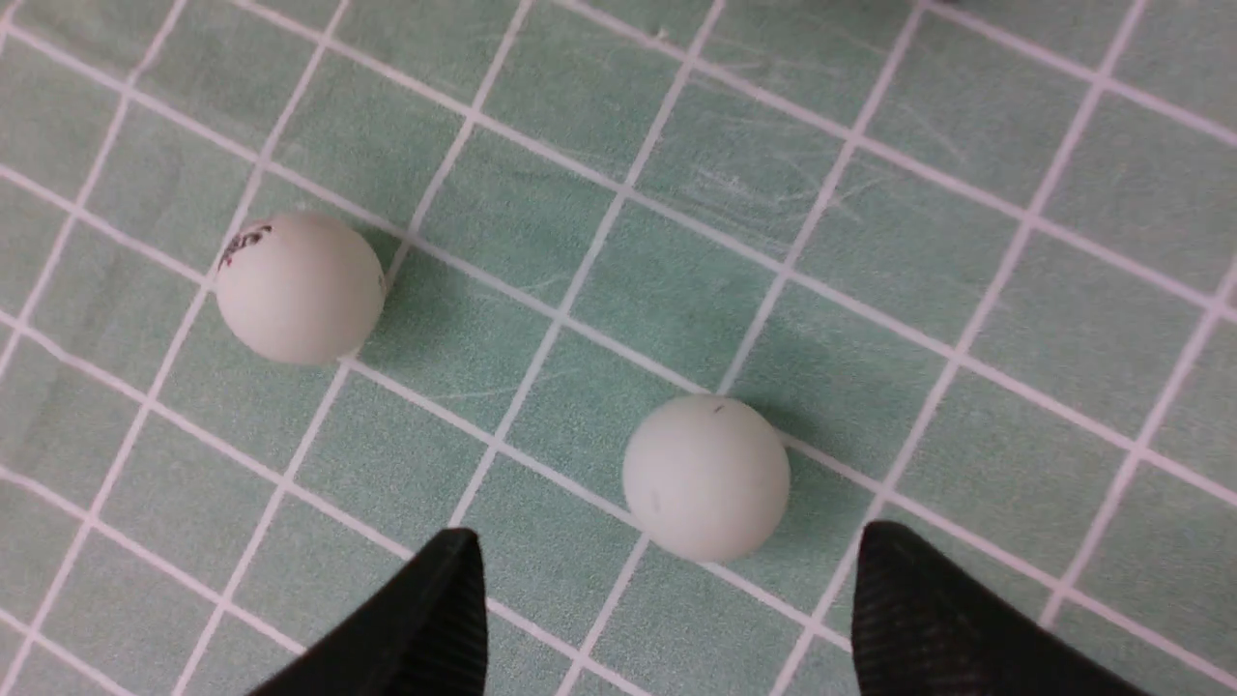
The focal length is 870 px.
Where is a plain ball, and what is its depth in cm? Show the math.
Location: (706, 478)
Endpoints: (705, 393), (705, 563)
Size in pixels = 563 - 393 = 170 px
True size: about 4.0 cm
Distance from the camera = focal length * true size / size in pixels = 870 * 4.0 / 170 = 20.5 cm
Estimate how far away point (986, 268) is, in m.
0.224
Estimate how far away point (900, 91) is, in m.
0.230
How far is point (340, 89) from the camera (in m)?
0.251
